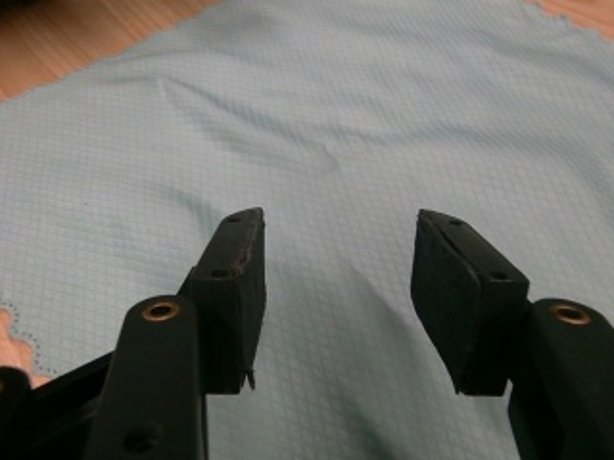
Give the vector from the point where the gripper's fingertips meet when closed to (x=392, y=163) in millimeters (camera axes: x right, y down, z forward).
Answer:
(21, -30, 35)

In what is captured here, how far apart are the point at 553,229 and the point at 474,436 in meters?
0.07

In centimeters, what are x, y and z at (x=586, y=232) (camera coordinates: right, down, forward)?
(8.8, 0.1, 13.1)

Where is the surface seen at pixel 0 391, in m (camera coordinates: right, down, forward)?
(-0.040, 0.021, 0.054)

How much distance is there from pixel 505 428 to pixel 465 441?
1.1 centimetres

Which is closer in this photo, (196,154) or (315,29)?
(196,154)

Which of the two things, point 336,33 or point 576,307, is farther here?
point 336,33

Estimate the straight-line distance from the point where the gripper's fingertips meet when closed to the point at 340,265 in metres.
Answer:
0.02

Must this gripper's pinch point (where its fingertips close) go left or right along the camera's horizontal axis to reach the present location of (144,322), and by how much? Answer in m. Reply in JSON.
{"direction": "left", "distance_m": 0.034}

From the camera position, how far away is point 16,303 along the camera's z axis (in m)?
0.12

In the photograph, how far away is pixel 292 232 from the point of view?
134 mm

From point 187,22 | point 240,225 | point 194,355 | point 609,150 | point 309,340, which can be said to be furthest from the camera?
point 187,22

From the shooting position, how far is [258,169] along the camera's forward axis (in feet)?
0.49

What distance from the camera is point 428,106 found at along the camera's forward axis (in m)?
0.16

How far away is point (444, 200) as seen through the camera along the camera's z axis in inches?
5.47

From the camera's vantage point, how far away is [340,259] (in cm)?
12.9

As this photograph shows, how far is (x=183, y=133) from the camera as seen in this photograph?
16.0 cm

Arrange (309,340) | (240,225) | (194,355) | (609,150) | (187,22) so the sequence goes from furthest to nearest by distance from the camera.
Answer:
1. (187,22)
2. (609,150)
3. (309,340)
4. (240,225)
5. (194,355)

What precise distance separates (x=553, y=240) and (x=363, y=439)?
0.08 m

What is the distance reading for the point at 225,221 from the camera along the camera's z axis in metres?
0.09

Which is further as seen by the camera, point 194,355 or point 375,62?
point 375,62

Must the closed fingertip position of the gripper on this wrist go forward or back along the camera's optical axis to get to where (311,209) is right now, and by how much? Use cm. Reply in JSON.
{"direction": "forward", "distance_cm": 2.6}

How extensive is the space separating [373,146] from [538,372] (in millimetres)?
104

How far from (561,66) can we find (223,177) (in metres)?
0.15

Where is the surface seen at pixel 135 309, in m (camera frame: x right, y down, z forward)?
(-0.028, 0.013, 0.069)

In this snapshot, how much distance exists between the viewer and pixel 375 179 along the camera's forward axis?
0.14m

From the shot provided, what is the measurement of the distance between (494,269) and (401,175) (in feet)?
0.25
